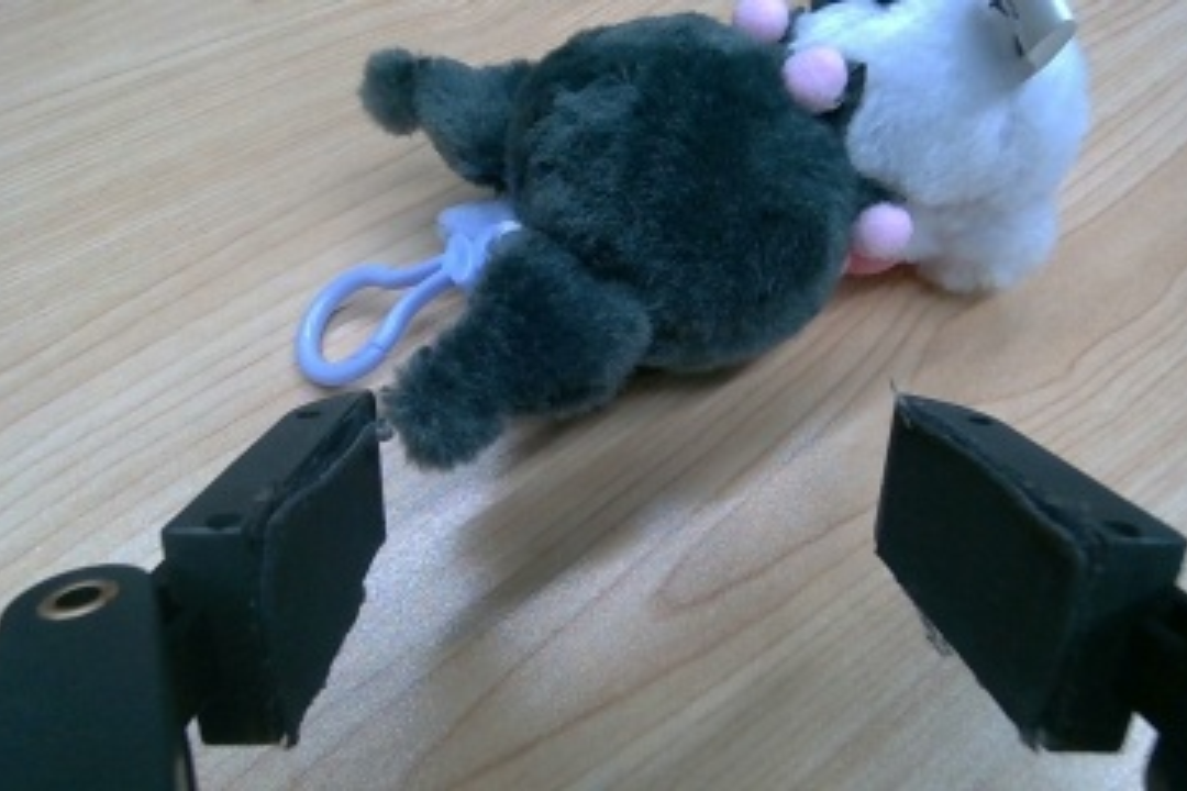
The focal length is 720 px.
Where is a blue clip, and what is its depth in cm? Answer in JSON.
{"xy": [473, 222], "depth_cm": 14.2}
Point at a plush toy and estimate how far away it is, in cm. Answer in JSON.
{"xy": [967, 123], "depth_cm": 11.3}
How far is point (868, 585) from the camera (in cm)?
11.7
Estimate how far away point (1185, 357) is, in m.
0.137
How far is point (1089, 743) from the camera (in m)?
0.066
